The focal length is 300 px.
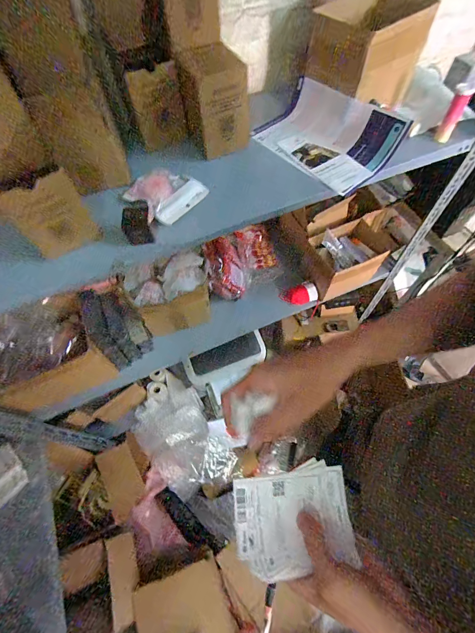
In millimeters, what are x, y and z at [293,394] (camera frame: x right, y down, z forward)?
(247, 342, 1307)

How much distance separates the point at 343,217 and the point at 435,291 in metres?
0.520

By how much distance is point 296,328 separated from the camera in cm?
133.3

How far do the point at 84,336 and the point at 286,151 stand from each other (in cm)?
71.1

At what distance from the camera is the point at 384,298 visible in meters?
1.442

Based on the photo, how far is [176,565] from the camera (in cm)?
110.9

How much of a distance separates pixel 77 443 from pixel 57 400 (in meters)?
0.175

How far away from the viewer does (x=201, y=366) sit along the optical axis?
1299mm

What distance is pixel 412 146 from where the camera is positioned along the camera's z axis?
63.6cm

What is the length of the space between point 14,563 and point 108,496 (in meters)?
0.323

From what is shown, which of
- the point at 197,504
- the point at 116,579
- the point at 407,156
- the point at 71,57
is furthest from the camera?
the point at 197,504

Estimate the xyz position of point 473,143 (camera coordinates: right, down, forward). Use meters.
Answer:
(0.530, -0.388, 0.667)

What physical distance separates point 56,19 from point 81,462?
1269 millimetres

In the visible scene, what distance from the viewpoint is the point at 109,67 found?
549 millimetres

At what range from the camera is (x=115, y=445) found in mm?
1225

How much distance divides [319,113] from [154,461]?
1.369 metres

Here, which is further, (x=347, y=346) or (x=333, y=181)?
(x=347, y=346)

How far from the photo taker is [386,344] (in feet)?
4.186

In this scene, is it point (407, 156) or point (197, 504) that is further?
point (197, 504)

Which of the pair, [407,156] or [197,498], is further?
[197,498]

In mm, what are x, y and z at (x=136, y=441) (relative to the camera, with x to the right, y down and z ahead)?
(-436, 538, 1285)

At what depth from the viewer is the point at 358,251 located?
995mm

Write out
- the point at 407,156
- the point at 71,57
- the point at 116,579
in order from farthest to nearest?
the point at 116,579 > the point at 407,156 > the point at 71,57
